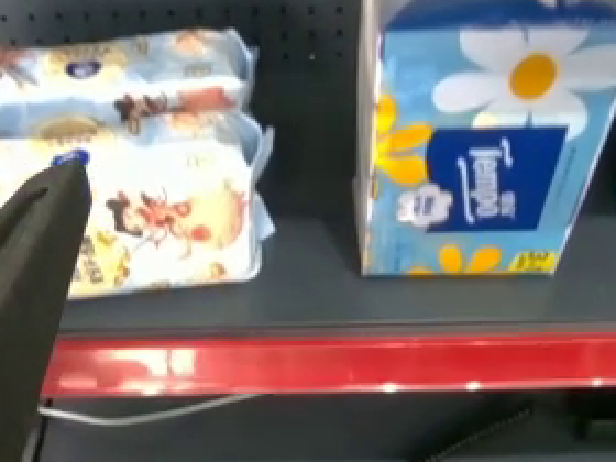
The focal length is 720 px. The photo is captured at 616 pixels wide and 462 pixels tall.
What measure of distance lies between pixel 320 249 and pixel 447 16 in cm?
21.1

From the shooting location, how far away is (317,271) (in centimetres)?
51.3

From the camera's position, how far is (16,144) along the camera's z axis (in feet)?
1.451

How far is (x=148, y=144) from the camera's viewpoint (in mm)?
445

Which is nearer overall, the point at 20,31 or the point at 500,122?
the point at 500,122

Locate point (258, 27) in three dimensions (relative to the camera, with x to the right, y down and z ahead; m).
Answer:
(-0.042, -0.178, 0.631)

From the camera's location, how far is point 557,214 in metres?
0.458

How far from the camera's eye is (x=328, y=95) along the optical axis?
63.9 cm

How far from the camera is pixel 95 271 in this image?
1.526 feet

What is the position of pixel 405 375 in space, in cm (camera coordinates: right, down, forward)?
(6.5, 9.5, 48.5)

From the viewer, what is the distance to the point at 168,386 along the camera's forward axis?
1.601 feet

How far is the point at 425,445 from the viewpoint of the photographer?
835 millimetres

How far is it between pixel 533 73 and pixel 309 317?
212 mm

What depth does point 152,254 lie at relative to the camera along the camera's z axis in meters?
0.462

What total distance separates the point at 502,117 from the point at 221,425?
0.575 meters

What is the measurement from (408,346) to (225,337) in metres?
0.119

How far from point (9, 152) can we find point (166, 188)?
0.325ft

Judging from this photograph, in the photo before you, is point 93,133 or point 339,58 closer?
point 93,133

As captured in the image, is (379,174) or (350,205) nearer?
(379,174)

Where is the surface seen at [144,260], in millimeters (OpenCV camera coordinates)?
(-104, 19, 465)
